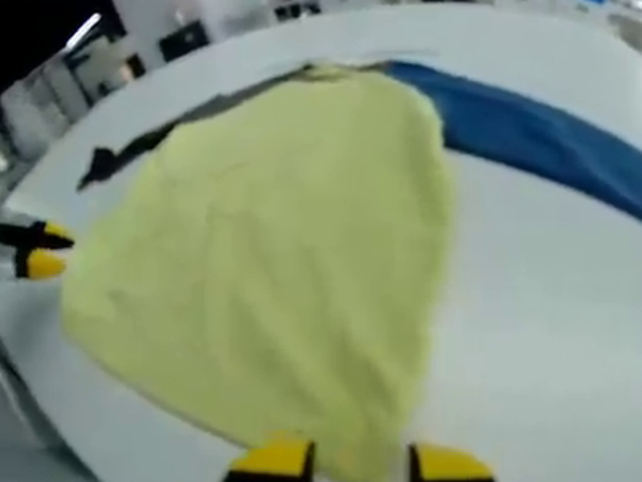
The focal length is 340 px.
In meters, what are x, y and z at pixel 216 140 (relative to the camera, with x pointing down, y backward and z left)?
(-0.104, -0.319, 0.107)

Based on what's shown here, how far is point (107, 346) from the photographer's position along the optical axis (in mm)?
192

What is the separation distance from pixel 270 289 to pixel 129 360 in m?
0.11

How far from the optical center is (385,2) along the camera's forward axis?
6.511 feet

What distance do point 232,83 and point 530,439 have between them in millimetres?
592

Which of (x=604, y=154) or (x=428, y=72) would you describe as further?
(x=428, y=72)

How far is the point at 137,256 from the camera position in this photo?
0.783 ft

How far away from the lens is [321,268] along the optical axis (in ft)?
0.57

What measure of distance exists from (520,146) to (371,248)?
14.3cm

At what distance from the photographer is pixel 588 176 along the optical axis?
0.17 m

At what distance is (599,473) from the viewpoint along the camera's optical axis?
0.228 ft

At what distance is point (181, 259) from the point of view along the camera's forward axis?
0.22 m

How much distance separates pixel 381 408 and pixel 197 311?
0.12 metres

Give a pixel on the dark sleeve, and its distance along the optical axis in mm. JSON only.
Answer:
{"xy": [137, 148], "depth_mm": 426}

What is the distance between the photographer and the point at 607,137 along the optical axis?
186mm

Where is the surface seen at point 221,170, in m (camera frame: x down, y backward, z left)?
(-0.062, -0.273, 0.086)

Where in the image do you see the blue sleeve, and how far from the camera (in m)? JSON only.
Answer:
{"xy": [598, 172], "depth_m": 0.168}

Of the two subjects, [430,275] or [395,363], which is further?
[430,275]

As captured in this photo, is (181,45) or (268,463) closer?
(268,463)
